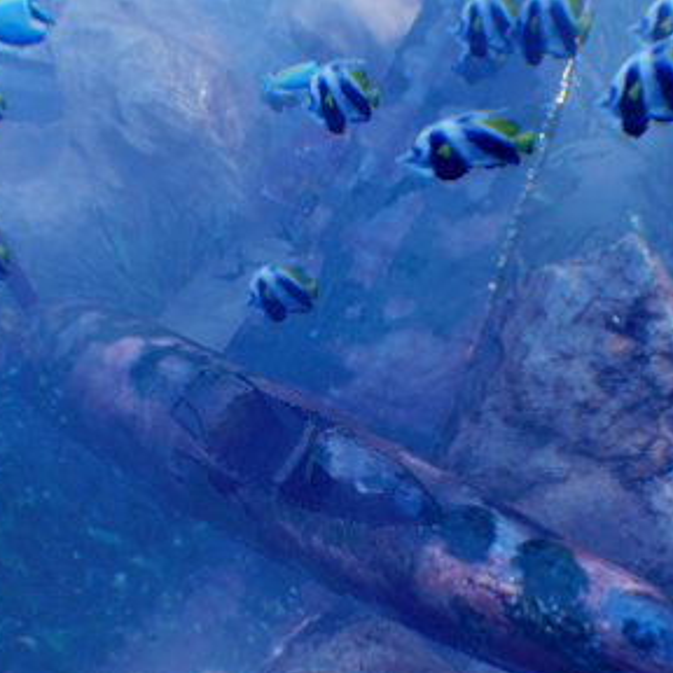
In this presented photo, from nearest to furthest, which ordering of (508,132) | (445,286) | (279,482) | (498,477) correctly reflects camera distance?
(508,132)
(279,482)
(498,477)
(445,286)

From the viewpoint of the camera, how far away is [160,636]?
6170 millimetres

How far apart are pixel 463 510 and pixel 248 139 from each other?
740 cm

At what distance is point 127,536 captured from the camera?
261 inches

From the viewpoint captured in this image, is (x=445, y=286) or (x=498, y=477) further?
(x=445, y=286)

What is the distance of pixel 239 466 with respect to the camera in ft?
20.6

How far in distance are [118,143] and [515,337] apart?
676 centimetres

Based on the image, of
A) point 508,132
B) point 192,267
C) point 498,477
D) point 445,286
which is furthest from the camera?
point 192,267

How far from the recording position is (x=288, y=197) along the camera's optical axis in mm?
10180

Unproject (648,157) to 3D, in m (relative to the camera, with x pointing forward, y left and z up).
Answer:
(9.05, -3.61, 1.99)

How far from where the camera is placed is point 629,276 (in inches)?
214

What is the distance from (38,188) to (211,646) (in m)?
7.36

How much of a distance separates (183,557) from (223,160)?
561 centimetres

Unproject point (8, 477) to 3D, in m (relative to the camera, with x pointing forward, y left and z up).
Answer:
(6.66, 2.98, -1.31)

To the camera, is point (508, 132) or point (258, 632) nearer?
point (508, 132)

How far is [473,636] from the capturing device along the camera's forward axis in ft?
14.8

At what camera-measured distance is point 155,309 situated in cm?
937

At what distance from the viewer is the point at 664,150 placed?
30.4 ft

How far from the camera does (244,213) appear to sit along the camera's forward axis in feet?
33.9

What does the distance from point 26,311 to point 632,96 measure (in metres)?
6.60

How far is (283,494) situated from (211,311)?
4232 millimetres

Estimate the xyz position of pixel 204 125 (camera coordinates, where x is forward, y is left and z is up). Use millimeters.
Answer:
(10179, 1708, 2635)

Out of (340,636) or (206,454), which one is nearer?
(340,636)
